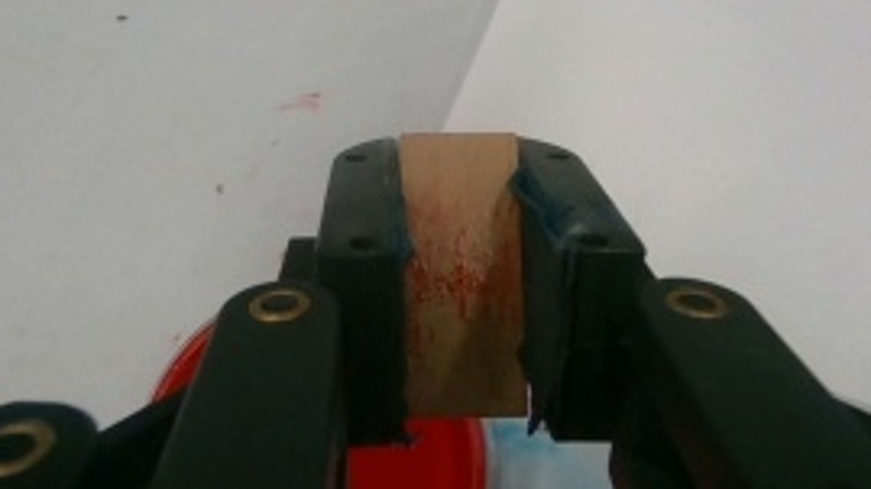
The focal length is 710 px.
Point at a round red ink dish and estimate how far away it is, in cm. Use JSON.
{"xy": [416, 487], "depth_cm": 14.4}
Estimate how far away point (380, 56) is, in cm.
19.1
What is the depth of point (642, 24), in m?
0.18
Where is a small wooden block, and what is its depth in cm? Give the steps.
Location: (464, 283)
Edge pixels: (459, 133), (466, 414)
Span in the image = √((466 − 459)² + (414 − 133)²) = 281 px
Actual span ≈ 4.2 cm
Distance = focal length × actual span / span in the image = 710 × 4.2 / 281 = 10.6 cm
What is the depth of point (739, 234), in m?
0.16
